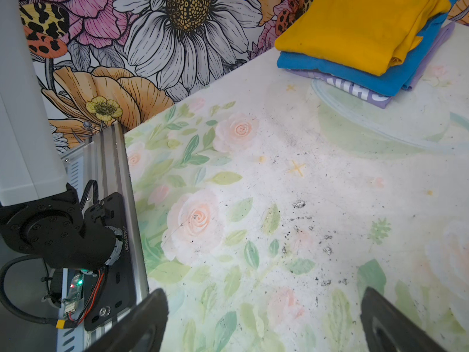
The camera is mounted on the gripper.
I want to touch the yellow t-shirt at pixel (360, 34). How should I move, in my own frame (cm)? Roughly is fine. Answer in JSON. Positive means right and down and forward.
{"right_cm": 16, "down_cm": -15, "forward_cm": 33}
Estimate how much forward motion is left before the fingertips draw level with the lilac cloth at pixel (379, 100). Report lengths in cm. Roughly is fine. Answer in JSON.
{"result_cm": 29}
what's the side-to-side gap from the fingers to the lilac cloth at pixel (379, 100)
Report lengths in cm. Roughly is fine. Answer in JSON. Count right as positive.
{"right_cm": 20}
Homework: in the wrist camera image, how far above or below the gripper axis is the lilac cloth at pixel (379, 100) (cm)? Roughly is fine. Answer in JSON. Positive means down.
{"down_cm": -6}
